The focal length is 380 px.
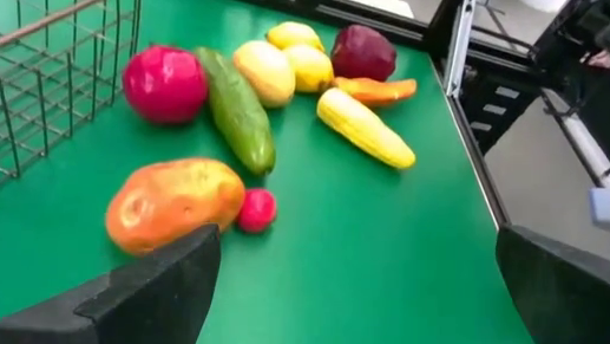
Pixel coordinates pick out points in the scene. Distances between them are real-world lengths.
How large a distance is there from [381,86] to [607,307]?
421 mm

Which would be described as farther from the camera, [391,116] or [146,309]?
[391,116]

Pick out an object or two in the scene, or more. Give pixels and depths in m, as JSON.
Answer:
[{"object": "cucumber", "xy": [238, 111], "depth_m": 0.353}]

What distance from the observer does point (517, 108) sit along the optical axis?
2.340 feet

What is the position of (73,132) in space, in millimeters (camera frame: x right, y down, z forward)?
(-195, -33, 333)

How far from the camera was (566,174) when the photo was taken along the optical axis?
215.6 cm

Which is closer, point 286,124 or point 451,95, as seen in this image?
point 286,124

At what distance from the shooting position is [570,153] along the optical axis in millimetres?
2333

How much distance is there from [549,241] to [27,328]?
0.10 m

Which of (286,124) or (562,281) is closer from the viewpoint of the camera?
(562,281)

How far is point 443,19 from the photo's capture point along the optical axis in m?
0.60

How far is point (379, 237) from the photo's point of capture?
1.145 ft

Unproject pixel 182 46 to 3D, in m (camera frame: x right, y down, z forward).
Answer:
(-0.143, -0.146, 0.455)

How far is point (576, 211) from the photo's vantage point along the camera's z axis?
6.401 ft

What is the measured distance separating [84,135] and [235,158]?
0.418 feet

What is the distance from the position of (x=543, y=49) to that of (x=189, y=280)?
803 mm

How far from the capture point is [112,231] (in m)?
0.25

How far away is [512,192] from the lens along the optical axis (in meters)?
1.91
